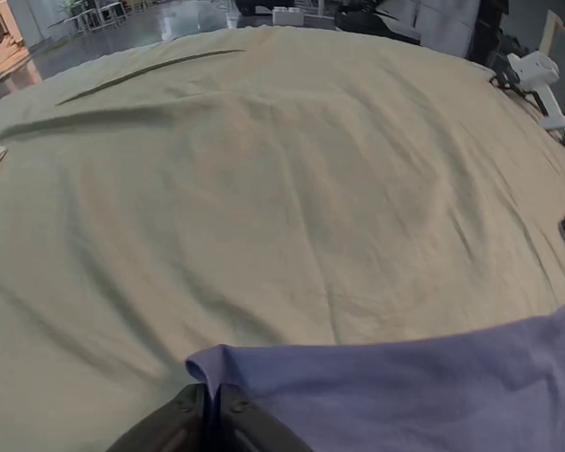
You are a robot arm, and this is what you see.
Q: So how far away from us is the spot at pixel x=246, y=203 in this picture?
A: Maybe 16.2 cm.
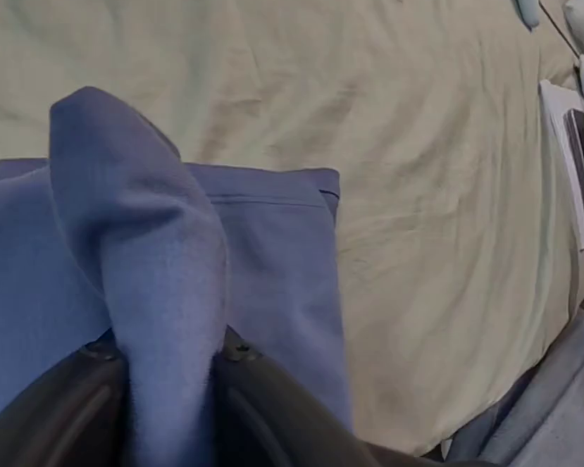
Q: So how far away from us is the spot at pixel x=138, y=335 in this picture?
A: Maybe 8.9 cm.
